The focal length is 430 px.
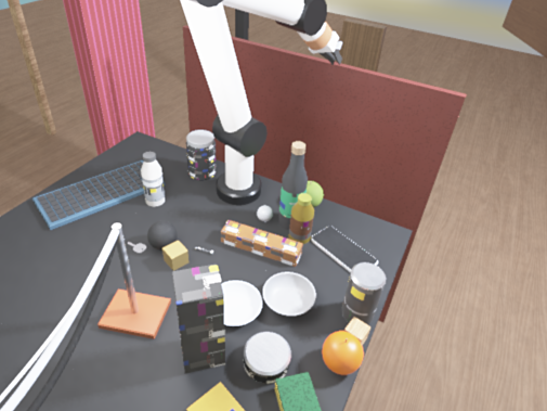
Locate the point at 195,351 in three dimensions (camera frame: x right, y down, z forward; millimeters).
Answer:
(-133, 248, 747)

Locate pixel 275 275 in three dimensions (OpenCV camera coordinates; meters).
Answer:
(0.005, 0.149, 0.927)

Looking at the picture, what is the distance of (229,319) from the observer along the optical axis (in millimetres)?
868

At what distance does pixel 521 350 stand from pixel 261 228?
129.9 cm

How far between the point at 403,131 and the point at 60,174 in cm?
193.7

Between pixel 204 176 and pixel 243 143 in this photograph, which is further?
pixel 204 176

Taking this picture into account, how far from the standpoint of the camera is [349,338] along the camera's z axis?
2.557 feet

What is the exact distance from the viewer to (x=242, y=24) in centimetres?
246.6

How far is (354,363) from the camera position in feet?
2.503

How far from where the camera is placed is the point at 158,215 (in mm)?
1092

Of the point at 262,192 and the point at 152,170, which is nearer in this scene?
the point at 152,170

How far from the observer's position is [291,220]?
3.330 ft

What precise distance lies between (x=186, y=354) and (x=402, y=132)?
2.898 ft

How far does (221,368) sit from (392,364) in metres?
1.051

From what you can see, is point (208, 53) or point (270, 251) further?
point (270, 251)

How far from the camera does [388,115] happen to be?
4.144 ft

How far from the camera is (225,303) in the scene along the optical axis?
35.33 inches

